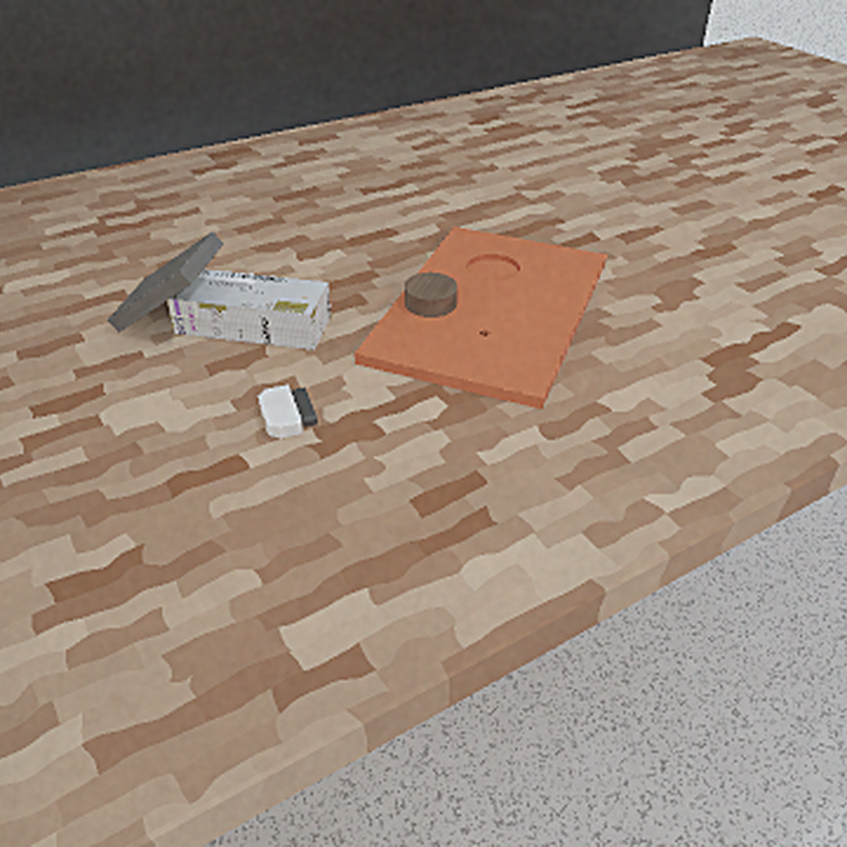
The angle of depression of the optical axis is 40°.
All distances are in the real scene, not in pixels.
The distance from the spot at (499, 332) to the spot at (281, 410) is 166 mm.
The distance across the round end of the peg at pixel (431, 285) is 39 mm.
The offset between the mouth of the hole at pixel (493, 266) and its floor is 5 mm.
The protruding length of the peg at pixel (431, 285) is 15 mm.
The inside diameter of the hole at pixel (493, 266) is 42 mm.
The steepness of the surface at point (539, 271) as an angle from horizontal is 0°.
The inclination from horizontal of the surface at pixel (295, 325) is 89°.
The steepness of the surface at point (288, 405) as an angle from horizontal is 5°.
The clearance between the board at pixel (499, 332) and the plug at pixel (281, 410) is 46 mm.
